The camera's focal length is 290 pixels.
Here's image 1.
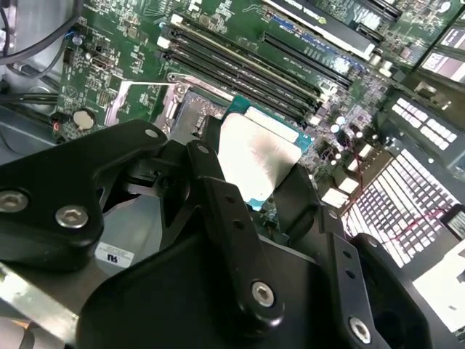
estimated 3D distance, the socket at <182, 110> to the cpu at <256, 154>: 6.1 inches.
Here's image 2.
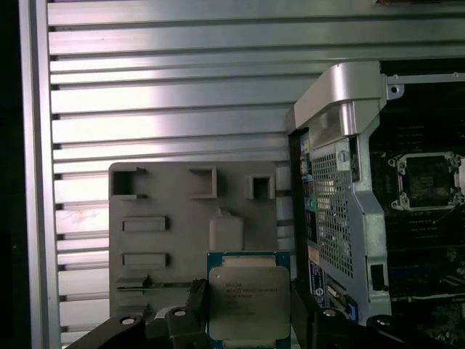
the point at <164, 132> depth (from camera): 15.2 inches.
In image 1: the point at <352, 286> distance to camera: 3.1 inches.
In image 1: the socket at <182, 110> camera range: 11.0 inches.
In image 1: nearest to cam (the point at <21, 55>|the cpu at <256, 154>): The cpu at <256, 154>.
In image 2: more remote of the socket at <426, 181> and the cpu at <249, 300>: The socket.
